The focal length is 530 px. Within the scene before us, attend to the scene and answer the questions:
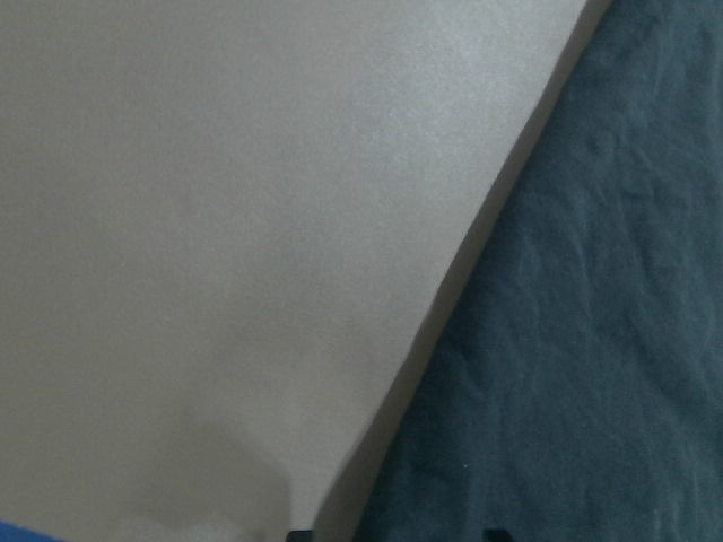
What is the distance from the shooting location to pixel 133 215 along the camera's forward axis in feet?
0.448

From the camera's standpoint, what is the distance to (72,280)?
131 millimetres

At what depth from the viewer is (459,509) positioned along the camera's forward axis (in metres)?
0.183

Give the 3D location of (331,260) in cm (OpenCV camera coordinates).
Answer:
(-0.9, -0.4, 16.4)

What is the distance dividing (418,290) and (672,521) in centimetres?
18.4

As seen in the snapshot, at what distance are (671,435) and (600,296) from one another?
0.273 ft

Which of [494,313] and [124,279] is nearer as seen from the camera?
[124,279]

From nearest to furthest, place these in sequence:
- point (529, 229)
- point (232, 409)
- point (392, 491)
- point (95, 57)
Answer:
1. point (95, 57)
2. point (232, 409)
3. point (392, 491)
4. point (529, 229)

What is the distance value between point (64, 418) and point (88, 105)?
0.257ft

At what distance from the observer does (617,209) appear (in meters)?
0.221

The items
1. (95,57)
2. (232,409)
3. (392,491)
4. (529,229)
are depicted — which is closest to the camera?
(95,57)

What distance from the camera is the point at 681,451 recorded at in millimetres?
248

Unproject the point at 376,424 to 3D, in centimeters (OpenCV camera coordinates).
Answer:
(0.5, 5.0, 17.5)

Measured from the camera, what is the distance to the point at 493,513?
19.6cm

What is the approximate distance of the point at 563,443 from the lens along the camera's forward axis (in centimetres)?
21.4

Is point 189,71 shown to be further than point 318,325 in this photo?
No

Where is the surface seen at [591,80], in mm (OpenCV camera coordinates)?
(91, -77, 208)

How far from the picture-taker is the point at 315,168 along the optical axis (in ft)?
0.524

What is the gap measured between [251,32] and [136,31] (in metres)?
0.031

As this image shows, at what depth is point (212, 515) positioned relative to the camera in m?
0.150

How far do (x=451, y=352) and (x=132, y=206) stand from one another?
0.371 ft

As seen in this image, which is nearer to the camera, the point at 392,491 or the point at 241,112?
the point at 241,112

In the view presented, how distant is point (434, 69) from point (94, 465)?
0.157m
